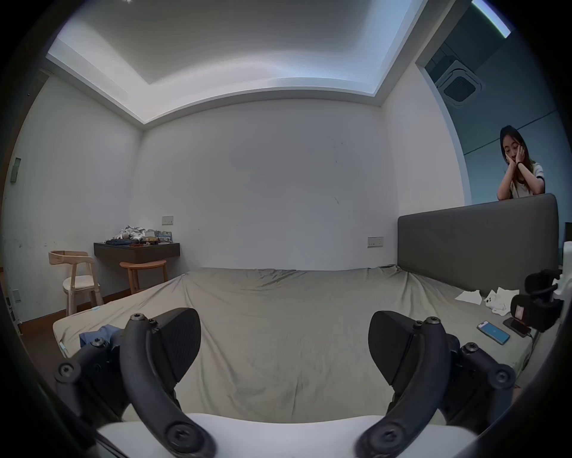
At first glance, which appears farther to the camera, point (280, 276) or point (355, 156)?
point (355, 156)

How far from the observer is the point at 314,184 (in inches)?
60.35

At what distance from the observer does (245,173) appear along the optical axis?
1559 mm

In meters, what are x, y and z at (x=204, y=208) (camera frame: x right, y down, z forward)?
(-0.823, -0.217, 1.573)

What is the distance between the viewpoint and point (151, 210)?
159.7 cm

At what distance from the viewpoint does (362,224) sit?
4.948ft

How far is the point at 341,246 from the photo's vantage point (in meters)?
1.51

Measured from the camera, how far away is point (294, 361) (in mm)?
384

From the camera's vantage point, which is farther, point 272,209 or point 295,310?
point 272,209

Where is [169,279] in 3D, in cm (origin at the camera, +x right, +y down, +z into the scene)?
(-133.0, 56.4, 158.3)

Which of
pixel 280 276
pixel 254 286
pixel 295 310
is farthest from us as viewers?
pixel 280 276

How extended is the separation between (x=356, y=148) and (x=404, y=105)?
0.71 meters

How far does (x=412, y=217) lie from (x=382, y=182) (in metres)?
0.49

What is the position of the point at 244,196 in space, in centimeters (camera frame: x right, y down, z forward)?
(-39.5, -32.1, 155.7)

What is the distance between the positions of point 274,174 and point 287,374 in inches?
59.64

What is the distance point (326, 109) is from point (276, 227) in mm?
1414

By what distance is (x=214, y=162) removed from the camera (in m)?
1.57

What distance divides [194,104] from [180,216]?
1354 mm

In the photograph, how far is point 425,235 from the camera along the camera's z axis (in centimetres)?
101.9

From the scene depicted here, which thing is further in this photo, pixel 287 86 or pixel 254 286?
pixel 287 86

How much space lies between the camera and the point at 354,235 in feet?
4.96

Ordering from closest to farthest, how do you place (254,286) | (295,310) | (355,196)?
(295,310) → (254,286) → (355,196)

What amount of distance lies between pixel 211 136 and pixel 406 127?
2015mm
